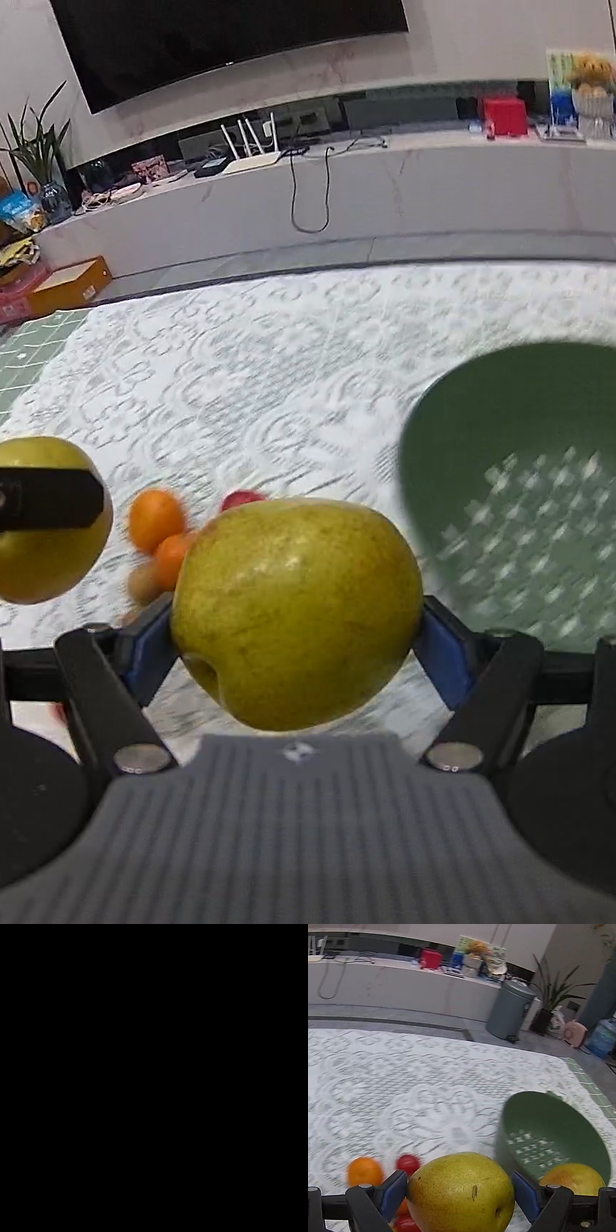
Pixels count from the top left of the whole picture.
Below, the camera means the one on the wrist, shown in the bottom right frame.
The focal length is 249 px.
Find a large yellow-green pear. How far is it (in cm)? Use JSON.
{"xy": [460, 1197], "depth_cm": 11.8}
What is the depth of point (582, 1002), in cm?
223.3
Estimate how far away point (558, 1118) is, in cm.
42.0
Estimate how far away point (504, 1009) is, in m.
1.63
